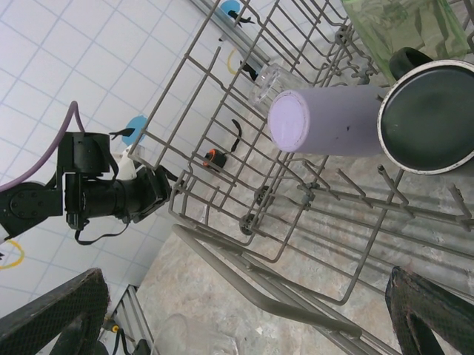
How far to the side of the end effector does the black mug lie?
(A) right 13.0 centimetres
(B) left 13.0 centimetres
A
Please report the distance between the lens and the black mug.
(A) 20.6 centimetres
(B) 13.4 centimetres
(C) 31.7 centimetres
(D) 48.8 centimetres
A
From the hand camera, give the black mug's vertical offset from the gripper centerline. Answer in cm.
up 1.8 centimetres
